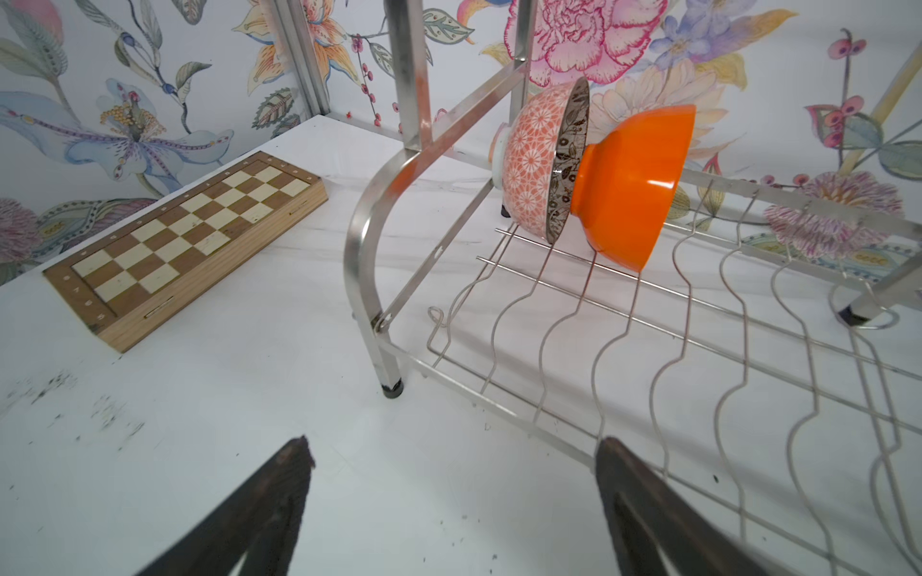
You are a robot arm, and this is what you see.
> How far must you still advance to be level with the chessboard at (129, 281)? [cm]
18.8 cm.
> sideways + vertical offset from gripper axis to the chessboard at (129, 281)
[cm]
28.6 cm left, 4.3 cm down.
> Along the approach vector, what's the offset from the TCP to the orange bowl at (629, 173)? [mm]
150 mm.
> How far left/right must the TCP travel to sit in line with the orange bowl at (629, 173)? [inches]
4.4 in right.
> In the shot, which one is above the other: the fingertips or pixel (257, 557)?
The fingertips.
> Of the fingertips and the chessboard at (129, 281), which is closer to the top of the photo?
The chessboard at (129, 281).
